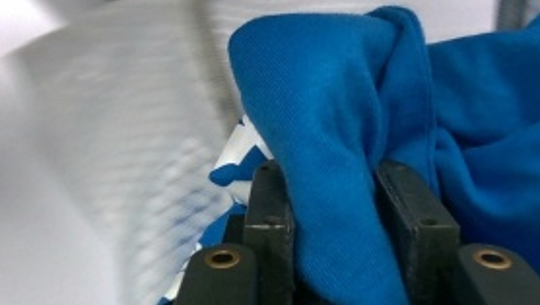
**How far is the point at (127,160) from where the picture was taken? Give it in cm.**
approximately 18.0 centimetres

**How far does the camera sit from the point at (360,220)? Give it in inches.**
approximately 3.1 inches

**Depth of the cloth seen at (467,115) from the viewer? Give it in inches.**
approximately 4.3 inches

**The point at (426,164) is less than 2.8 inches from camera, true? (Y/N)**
N

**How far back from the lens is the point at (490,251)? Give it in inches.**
approximately 2.7 inches

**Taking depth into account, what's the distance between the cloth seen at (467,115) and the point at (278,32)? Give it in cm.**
approximately 5.6 centimetres

